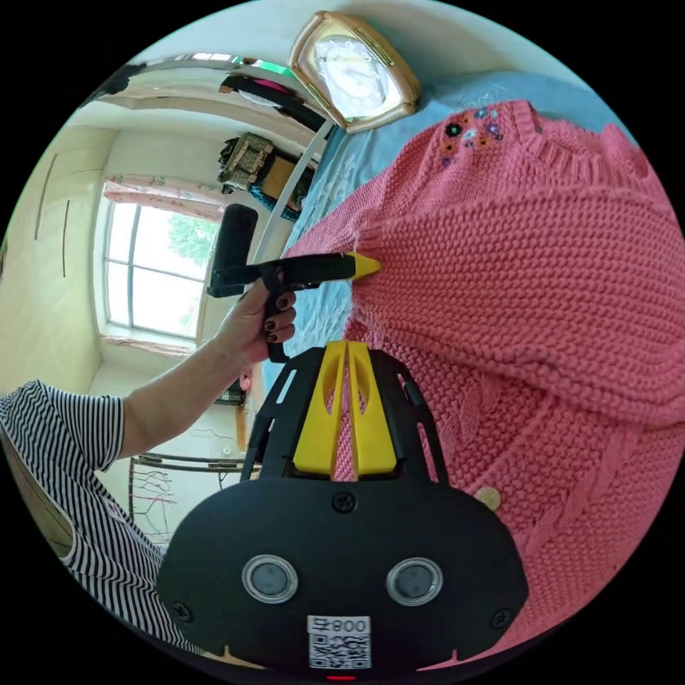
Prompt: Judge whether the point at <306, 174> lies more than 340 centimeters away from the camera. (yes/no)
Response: No

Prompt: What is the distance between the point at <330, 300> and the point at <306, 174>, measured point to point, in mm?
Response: Approx. 2182 millimeters

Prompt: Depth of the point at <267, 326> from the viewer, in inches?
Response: Approx. 8.3 inches

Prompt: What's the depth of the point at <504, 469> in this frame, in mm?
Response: Approx. 107 millimeters

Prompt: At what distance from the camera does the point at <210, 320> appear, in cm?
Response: Approx. 328.1 centimeters

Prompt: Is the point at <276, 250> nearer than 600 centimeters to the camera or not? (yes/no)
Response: Yes

